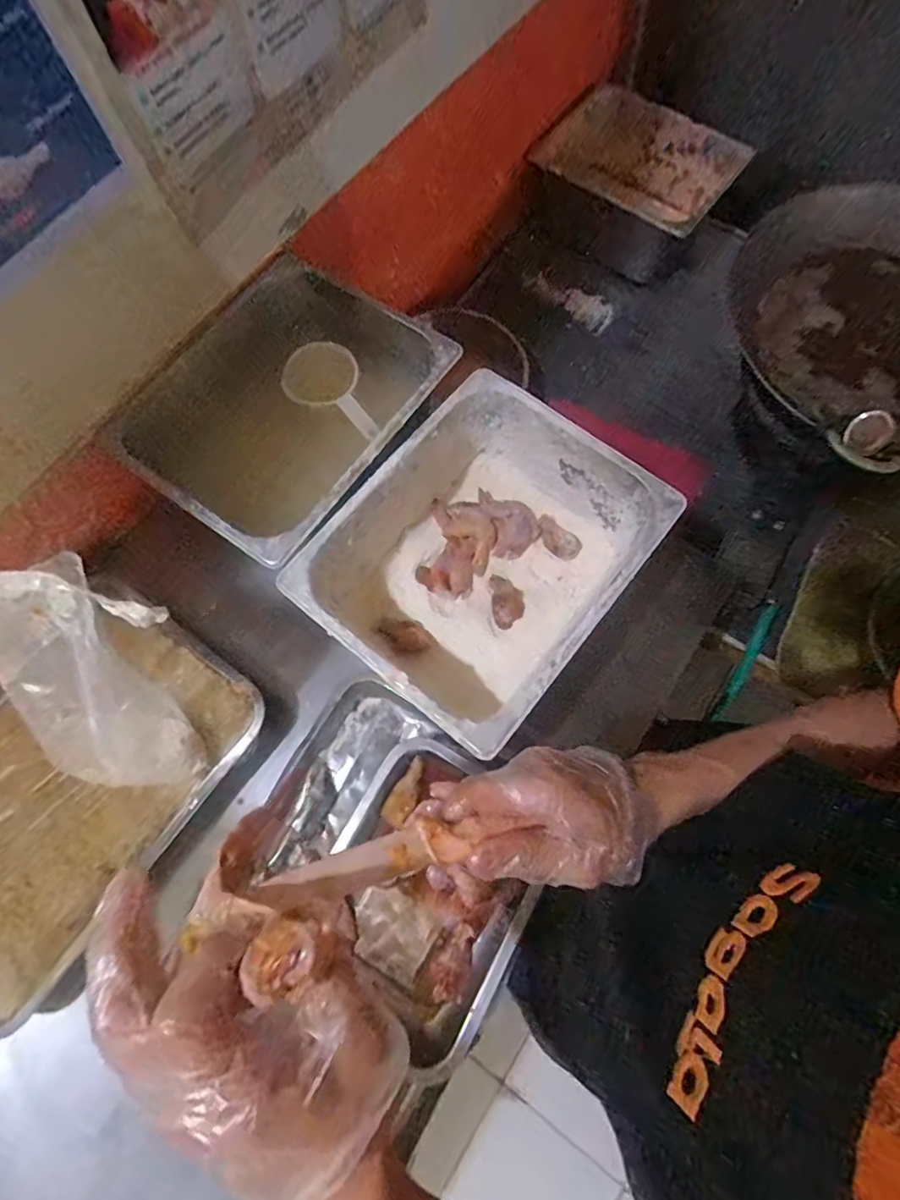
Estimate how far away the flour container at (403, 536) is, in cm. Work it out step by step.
Opposite edges: (581, 427), (379, 678)
True size ≈ 34.3 cm
Size in pixels = √((581 - 379)² + (678 - 427)²) = 322 px
Focal length ≈ 550 px
Distance from the camera = focal length · true size / size in pixels = 550 · 34.3 / 322 = 58.6 cm
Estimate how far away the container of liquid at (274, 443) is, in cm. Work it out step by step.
Opposite edges: (366, 295), (184, 511)
True size ≈ 33.1 cm
Size in pixels = √((366 - 184)² + (511 - 295)²) = 282 px
Distance from the camera = focal length · true size / size in pixels = 550 · 33.1 / 282 = 64.6 cm
